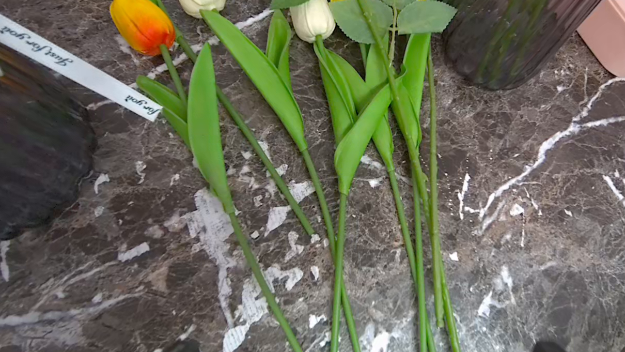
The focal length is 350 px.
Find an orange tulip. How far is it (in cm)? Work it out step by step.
Position in the image: (143, 23)
Edge pixels: (124, 37), (159, 8)
Span in the image = sqrt((159 - 124)^2 + (37 - 8)^2) = 45 px
Actual span: about 3.1 cm
Depth = focal length * actual span / span in the image = 350 * 3.1 / 45 = 24.1 cm
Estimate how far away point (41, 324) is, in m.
0.207
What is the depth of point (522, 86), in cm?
34.2
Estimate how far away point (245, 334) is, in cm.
23.0
